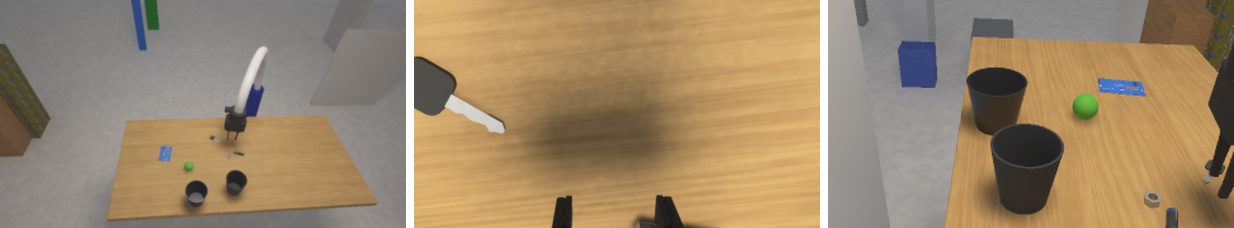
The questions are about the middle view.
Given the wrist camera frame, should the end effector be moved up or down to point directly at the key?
Move the hand up.

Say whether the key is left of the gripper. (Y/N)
Y

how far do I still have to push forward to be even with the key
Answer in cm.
Estimated 4.1 cm.

